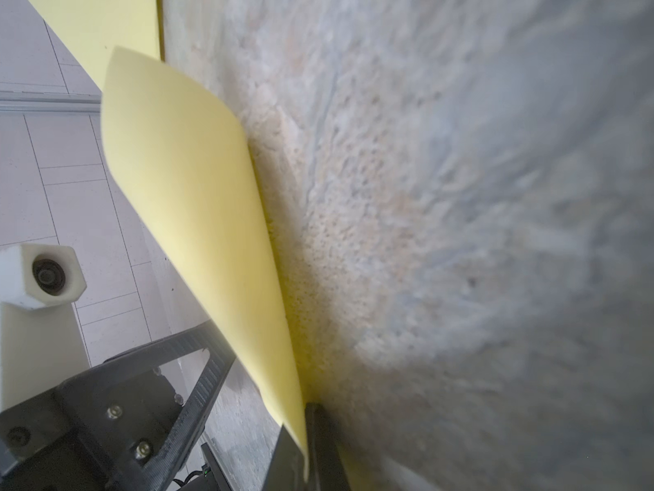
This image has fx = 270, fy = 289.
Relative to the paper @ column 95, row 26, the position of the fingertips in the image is lower.
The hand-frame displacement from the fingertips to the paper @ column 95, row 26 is 11 cm left, 13 cm up and 11 cm forward.
